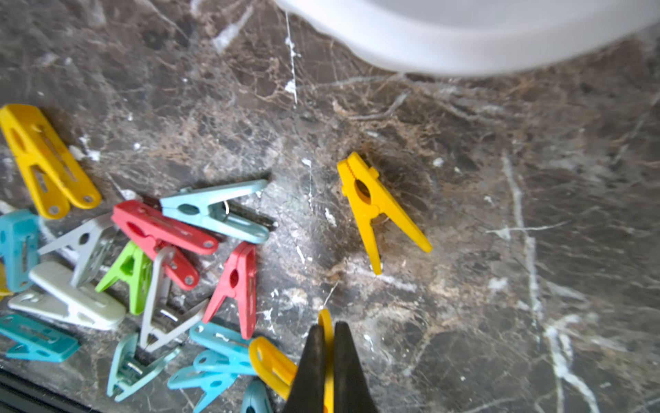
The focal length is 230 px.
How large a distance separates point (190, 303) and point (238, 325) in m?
0.034

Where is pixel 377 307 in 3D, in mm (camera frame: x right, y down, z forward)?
(28, 55, 132)

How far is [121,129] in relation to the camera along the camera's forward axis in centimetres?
12.1

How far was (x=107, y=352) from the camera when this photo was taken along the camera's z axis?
178 mm

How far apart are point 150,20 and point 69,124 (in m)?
0.073

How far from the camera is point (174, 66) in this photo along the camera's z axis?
108 mm

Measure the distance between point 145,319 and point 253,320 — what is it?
6.4cm

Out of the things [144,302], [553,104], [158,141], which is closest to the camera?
[553,104]

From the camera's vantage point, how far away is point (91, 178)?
0.132 m

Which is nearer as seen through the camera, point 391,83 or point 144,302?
point 391,83

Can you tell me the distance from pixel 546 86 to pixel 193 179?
16.5 centimetres

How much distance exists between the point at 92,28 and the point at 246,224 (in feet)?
0.363

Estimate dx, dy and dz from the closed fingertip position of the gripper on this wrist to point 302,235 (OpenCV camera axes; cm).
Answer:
(-1.5, -3.5, 3.0)

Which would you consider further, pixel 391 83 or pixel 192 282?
pixel 192 282

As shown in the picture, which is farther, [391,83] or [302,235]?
[302,235]

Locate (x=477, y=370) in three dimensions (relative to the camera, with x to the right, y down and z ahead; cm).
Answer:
(8.7, 9.1, 13.6)

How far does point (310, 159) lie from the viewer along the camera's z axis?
0.369 ft

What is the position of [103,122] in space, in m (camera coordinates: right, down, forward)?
(-0.118, -0.040, 0.121)

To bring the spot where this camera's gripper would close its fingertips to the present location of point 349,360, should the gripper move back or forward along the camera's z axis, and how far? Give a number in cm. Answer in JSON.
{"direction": "back", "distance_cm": 2.3}

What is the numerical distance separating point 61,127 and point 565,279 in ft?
0.891

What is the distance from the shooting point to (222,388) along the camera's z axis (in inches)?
6.05

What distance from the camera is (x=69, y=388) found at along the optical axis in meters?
0.198

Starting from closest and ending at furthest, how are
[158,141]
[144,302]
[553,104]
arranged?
[553,104], [158,141], [144,302]

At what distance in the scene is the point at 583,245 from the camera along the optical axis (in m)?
0.107

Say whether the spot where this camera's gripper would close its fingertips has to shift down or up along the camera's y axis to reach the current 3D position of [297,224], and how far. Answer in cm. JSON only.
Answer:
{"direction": "up", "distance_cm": 4.1}

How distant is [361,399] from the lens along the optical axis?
0.060m

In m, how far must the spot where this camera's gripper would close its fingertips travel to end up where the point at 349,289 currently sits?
0.038
